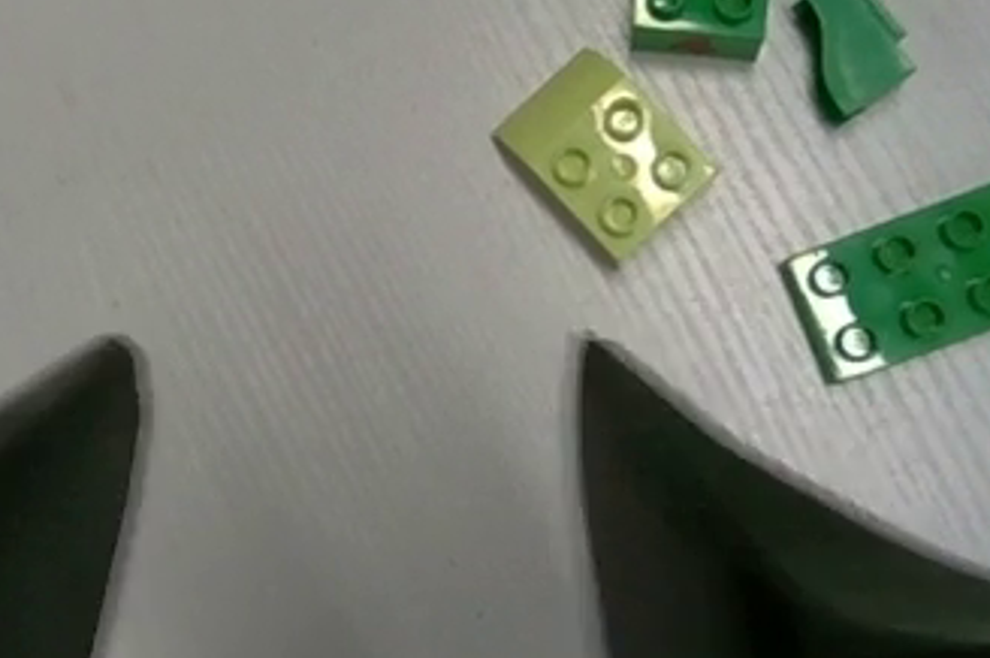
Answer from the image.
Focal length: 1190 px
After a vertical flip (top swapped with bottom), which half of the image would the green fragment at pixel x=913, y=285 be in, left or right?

Right

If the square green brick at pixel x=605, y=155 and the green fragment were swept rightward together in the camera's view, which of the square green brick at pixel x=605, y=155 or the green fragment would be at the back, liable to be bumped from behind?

The square green brick

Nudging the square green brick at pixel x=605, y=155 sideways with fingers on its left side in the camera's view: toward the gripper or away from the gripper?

Away from the gripper

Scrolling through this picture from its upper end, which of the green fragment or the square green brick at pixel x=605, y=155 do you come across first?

The square green brick

